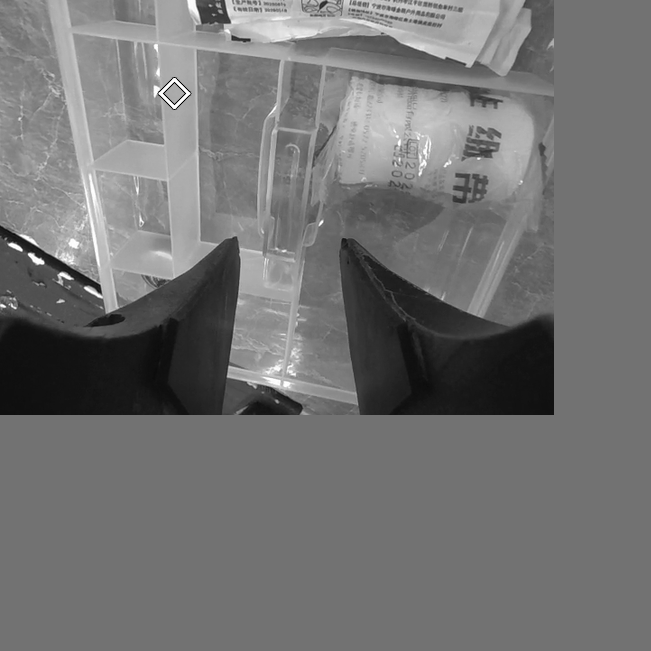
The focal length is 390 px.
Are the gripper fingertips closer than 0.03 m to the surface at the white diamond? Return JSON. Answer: {"result": false}
